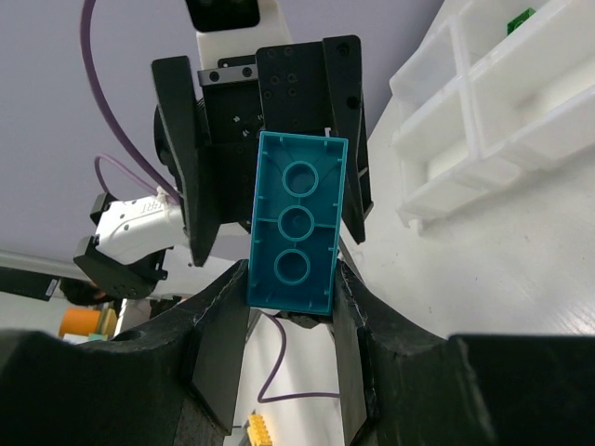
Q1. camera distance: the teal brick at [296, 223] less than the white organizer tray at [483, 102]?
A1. Yep

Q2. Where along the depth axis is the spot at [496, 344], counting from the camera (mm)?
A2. About 33 mm from the camera.

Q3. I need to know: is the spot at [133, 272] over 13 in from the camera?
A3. Yep

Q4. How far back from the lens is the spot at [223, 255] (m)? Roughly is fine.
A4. Maybe 0.90 m.

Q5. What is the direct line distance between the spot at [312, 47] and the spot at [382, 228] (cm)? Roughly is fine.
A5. Close to 47 cm.

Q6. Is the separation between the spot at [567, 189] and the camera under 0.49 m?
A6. Yep

